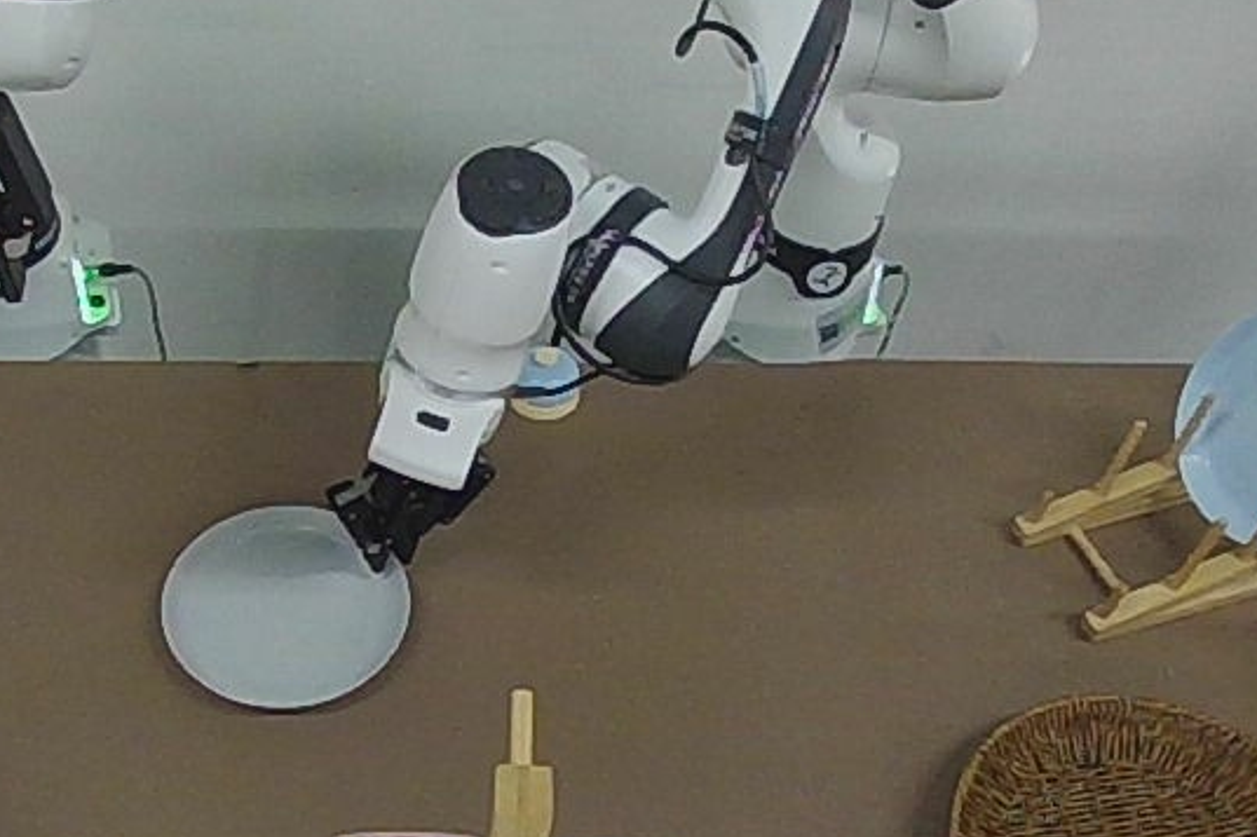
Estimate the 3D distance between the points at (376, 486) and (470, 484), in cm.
8.9
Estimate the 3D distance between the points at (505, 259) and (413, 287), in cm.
7.3
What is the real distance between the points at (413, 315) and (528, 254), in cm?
9.4
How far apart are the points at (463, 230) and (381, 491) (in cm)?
23.1
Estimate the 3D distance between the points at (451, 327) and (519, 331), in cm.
4.3
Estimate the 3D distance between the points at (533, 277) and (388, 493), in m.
0.225
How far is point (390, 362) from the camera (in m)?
0.933
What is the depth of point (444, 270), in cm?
85.0
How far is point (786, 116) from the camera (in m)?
0.854
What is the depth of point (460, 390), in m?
0.913
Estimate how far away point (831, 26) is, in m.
0.841
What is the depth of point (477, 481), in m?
1.067
